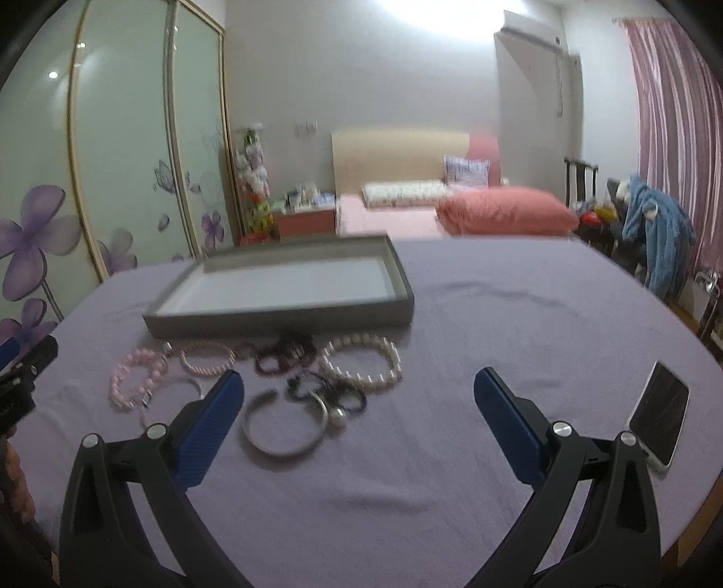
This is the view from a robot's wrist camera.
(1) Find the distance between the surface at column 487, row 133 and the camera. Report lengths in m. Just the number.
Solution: 2.019
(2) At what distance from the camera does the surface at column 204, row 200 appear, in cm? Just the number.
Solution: 160.0
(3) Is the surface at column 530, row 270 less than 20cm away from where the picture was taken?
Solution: no
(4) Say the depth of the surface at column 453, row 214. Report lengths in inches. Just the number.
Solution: 55.6
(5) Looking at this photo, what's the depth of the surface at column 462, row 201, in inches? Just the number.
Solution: 49.4
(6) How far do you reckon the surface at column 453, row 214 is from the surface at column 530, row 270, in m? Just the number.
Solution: 1.127
